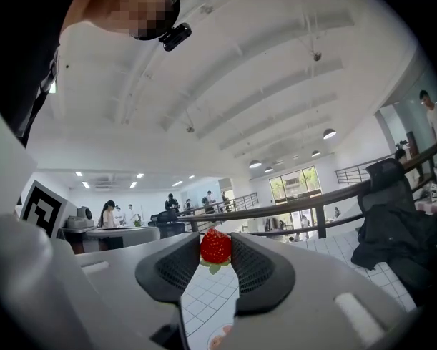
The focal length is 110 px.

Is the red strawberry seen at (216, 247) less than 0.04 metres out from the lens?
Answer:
No
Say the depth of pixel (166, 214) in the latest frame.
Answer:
Approx. 1.4 metres
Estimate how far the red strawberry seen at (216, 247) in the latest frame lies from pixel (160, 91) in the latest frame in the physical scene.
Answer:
Approx. 2.9 metres
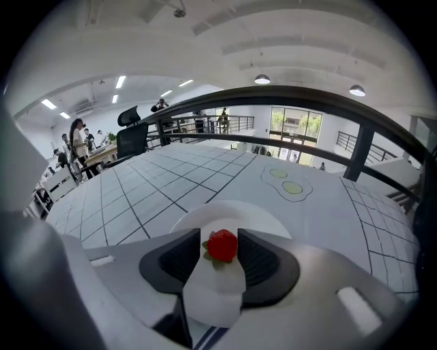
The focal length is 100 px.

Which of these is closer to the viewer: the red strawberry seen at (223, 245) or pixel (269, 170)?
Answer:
The red strawberry seen at (223, 245)
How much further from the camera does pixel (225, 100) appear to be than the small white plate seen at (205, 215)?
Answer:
Approx. 0.3 metres
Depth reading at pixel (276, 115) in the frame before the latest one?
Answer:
Approx. 3.6 metres
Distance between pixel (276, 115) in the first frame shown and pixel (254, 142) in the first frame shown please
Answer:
Approx. 1.7 metres
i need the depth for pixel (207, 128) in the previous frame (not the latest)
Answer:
Approx. 3.7 metres
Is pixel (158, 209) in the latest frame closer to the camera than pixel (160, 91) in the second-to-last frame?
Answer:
Yes
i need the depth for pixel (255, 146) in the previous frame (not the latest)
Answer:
Approx. 5.1 metres
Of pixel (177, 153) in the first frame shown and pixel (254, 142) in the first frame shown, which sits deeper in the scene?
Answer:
Pixel (254, 142) in the first frame shown
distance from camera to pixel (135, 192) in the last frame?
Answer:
Approx. 0.2 metres
